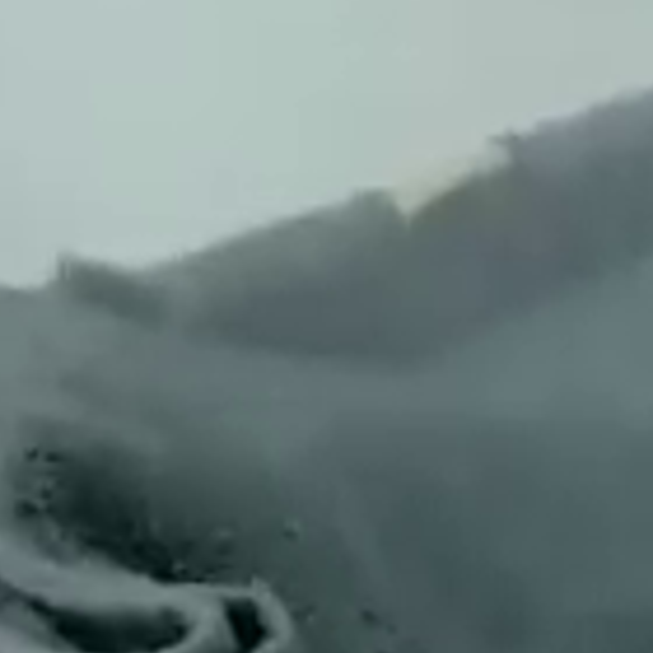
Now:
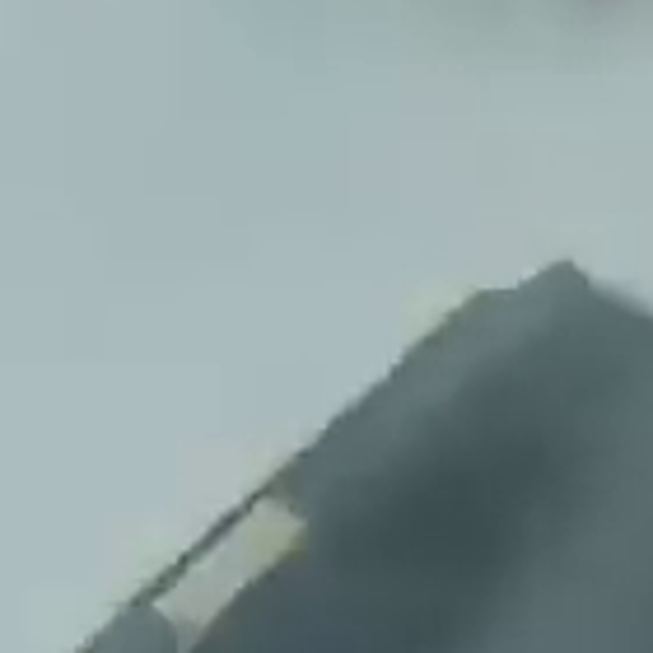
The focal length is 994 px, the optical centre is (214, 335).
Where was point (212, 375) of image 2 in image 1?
[448, 94]
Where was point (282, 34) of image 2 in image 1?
out of view
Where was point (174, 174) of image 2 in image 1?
out of view
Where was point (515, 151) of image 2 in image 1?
out of view
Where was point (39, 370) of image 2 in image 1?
[305, 70]
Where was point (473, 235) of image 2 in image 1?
out of view
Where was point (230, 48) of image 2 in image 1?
out of view
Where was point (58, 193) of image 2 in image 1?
out of view
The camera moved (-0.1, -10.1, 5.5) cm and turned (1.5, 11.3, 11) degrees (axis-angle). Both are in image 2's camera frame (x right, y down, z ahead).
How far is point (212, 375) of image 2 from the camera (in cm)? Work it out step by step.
Match in image 1: (448, 94)
Lens distortion: too large to triangulate
Estimated depth ≈ 30.9 cm
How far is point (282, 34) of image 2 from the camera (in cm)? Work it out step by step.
Match in image 1: out of view, so can't triangulate
Estimated depth ≈ 47.8 cm
